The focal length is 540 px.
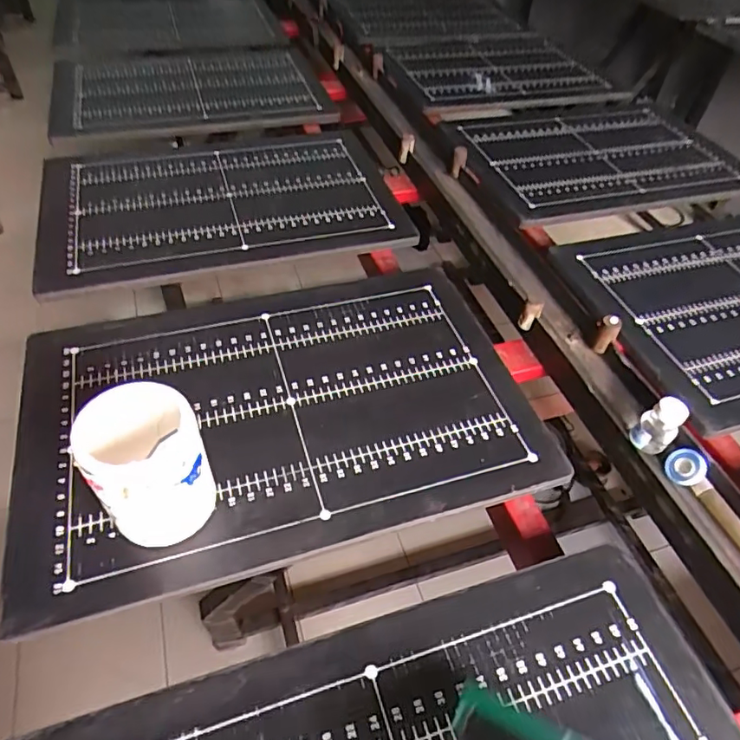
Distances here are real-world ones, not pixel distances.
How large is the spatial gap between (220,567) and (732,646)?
149.2 centimetres

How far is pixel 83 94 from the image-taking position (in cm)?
125.6

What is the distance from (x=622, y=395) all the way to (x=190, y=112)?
3.559 ft

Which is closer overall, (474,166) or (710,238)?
(710,238)

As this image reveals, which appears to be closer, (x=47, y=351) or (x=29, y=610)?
(x=29, y=610)

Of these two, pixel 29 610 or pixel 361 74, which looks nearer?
pixel 29 610

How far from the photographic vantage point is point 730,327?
0.856 meters

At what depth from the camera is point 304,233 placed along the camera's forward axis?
966 mm

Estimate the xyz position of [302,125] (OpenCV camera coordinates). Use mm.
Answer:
(-163, -595, 1325)

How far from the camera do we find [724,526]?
0.593m

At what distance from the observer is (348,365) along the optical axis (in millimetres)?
721

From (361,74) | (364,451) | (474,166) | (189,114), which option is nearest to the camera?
(364,451)

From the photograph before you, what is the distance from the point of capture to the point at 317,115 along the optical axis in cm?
128.3

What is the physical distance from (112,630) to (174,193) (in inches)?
42.78

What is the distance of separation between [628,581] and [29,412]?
0.690 metres

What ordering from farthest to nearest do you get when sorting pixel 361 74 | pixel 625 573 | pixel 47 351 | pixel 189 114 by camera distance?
pixel 361 74
pixel 189 114
pixel 47 351
pixel 625 573

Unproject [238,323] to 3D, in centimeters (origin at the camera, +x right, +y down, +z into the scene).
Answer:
(-18.7, -6.6, 77.7)

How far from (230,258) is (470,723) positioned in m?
0.727

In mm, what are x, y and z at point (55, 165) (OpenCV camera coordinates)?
(-589, -383, 1019)

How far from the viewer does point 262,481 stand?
23.65 inches

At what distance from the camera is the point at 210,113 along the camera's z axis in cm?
130.2

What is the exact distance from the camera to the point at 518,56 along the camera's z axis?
1.703 metres

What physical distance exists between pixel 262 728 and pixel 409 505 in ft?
0.801
